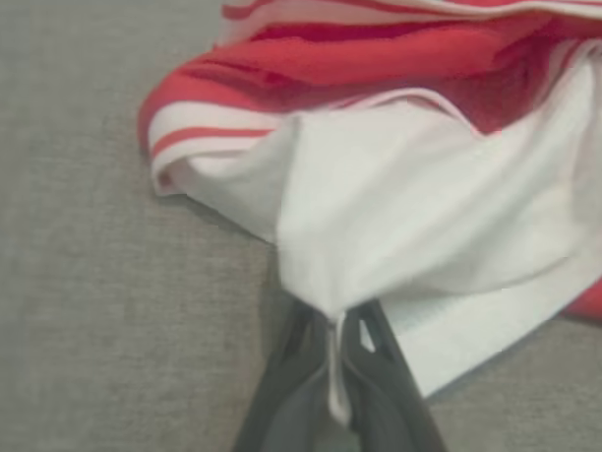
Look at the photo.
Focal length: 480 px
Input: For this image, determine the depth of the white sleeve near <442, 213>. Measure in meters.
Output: The depth is 0.109 m.
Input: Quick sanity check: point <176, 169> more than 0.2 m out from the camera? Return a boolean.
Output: false
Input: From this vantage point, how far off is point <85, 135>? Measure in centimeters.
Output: 14.5 cm.
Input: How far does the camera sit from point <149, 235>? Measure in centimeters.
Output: Point <149, 235> sits about 12.6 cm away.
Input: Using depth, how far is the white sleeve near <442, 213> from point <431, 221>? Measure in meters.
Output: Best guess: 0.004 m.
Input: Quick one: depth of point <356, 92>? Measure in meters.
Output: 0.136 m.
